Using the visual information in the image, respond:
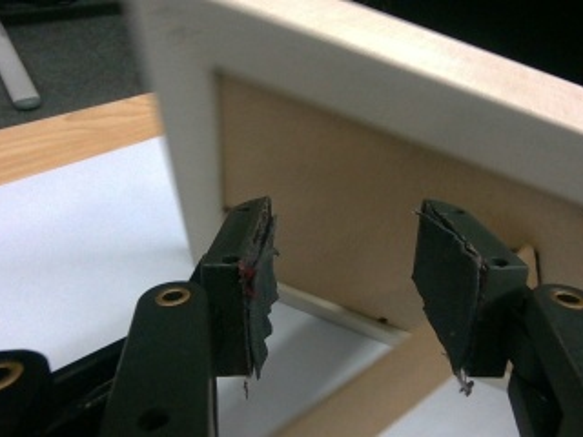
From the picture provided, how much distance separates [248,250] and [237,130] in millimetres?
87

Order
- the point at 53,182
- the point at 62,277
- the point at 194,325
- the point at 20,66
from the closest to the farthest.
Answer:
the point at 194,325, the point at 62,277, the point at 53,182, the point at 20,66

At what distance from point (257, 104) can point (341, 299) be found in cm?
14.0

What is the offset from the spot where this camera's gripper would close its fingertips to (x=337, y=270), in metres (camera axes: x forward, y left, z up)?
(0.104, -0.011, -0.021)

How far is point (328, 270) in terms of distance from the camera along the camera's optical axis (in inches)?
8.66

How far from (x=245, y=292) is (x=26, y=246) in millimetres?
249

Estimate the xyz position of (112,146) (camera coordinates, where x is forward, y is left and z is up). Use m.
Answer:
(0.357, 0.159, 0.064)

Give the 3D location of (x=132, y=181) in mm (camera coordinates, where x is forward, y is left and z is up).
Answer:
(313, 124, 29)

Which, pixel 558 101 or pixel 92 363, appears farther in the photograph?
pixel 558 101

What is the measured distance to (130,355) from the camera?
2.30 inches

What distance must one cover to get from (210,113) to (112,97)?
4.408 ft

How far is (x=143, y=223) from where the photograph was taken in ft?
0.956

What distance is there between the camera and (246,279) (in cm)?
7.8

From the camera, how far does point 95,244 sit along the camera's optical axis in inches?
10.80

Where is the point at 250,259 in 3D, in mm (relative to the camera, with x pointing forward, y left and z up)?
(81, 8, -8)

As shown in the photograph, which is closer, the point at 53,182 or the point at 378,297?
the point at 378,297

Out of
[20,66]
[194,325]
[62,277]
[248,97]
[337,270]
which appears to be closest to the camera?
[194,325]

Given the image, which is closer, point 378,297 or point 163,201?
point 378,297

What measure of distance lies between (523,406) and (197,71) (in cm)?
13.2

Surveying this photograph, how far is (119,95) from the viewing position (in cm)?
133.3

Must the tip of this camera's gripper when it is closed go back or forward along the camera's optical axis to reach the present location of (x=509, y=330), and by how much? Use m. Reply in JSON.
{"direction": "back", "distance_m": 0.042}

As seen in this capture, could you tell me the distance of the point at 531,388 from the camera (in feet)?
0.213

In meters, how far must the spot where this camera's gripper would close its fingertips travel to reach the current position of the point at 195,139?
0.087

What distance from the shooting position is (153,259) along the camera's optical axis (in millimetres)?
274

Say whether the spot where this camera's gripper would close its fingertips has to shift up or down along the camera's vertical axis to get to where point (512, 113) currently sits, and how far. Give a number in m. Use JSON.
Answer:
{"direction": "up", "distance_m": 0.032}

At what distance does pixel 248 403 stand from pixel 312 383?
1.56 inches

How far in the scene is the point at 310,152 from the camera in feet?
0.505
